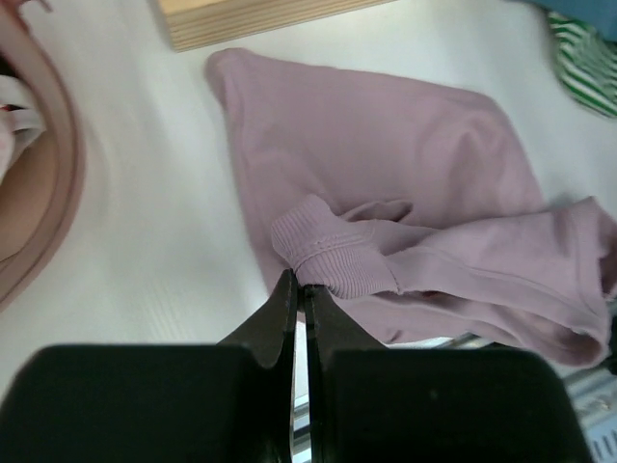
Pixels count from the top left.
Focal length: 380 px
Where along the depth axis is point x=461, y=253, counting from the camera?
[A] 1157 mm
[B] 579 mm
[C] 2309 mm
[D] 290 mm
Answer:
[D]
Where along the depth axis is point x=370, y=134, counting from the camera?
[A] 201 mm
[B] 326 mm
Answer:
[B]
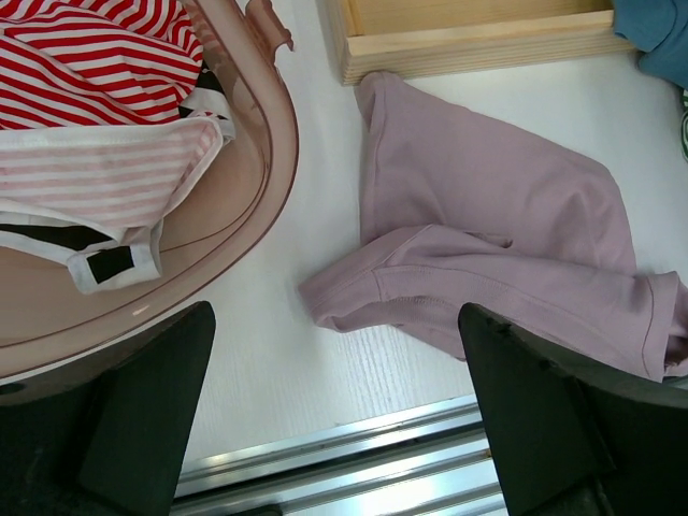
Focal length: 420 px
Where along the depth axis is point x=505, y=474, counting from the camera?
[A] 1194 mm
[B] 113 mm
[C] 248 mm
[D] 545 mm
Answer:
[B]
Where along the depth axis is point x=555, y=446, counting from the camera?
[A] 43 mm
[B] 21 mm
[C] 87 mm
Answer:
[C]
